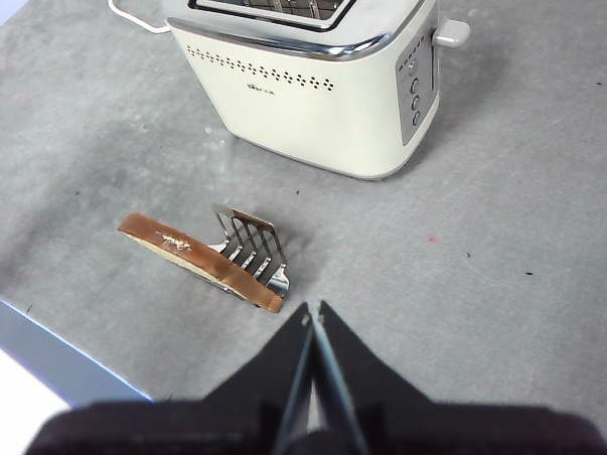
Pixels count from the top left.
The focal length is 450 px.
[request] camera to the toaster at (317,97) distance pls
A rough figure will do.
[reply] ~40 centimeters
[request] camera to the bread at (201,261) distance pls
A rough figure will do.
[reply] ~34 centimeters
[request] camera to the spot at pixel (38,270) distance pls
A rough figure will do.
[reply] ~55 centimeters
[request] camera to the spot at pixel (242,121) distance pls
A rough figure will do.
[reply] ~51 centimeters
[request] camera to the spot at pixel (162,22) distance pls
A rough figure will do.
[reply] ~76 centimeters
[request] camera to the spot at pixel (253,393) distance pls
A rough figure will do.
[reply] ~8 centimeters
